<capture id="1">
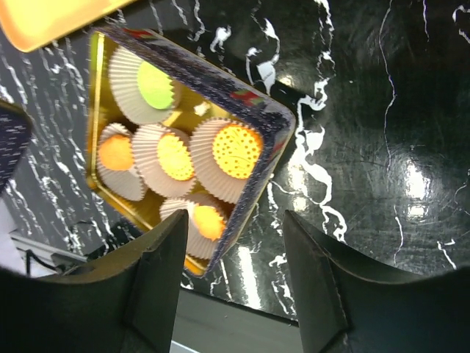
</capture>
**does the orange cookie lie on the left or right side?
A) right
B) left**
B)

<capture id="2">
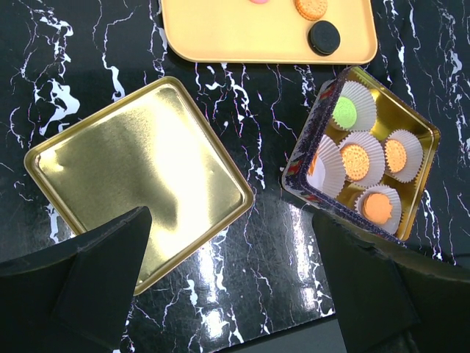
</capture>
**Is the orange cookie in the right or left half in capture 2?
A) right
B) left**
A)

